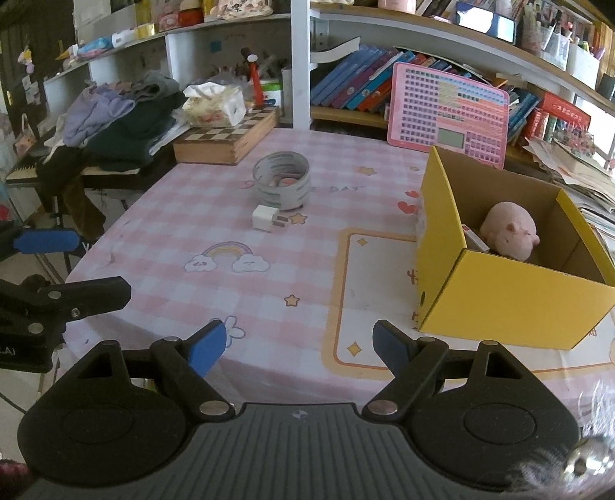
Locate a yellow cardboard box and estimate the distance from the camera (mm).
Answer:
[511,304], 209 mm

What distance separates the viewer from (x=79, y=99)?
51.7 cm

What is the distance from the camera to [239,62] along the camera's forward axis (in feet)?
2.665

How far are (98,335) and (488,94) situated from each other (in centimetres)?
90.7

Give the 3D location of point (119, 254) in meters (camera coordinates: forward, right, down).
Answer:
(0.360, -0.256, -0.002)

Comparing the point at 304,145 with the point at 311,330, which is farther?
the point at 304,145

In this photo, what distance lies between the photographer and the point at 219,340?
0.125 meters

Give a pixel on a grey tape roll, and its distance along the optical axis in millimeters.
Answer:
(281, 181), 415 millimeters

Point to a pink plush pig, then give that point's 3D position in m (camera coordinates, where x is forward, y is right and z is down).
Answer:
(509, 231), at (0.287, 0.266, -0.031)

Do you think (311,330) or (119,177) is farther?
(119,177)

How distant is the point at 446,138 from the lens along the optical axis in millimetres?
583

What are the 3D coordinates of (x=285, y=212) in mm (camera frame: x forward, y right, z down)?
(423, -17, -66)

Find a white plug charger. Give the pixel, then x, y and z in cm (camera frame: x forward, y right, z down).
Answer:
(265, 218), at (37.4, -4.1, -5.0)

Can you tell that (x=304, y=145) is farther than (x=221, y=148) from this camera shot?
Yes

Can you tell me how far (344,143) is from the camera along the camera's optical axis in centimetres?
61.9

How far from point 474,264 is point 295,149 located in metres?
0.481

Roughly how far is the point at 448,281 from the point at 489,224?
0.201m

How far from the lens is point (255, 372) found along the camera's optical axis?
254mm

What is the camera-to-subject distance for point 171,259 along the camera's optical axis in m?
0.353

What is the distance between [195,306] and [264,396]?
0.123m

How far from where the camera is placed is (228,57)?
828 millimetres
